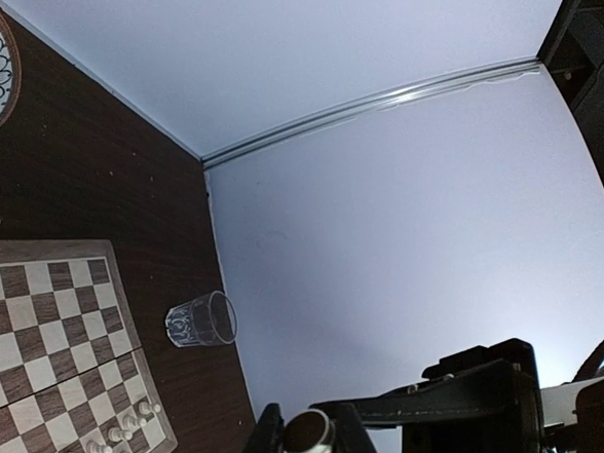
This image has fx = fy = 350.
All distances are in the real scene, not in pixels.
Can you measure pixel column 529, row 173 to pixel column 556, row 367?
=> 446 millimeters
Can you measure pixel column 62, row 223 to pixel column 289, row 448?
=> 402 millimeters
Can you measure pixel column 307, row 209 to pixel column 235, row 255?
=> 203 millimeters
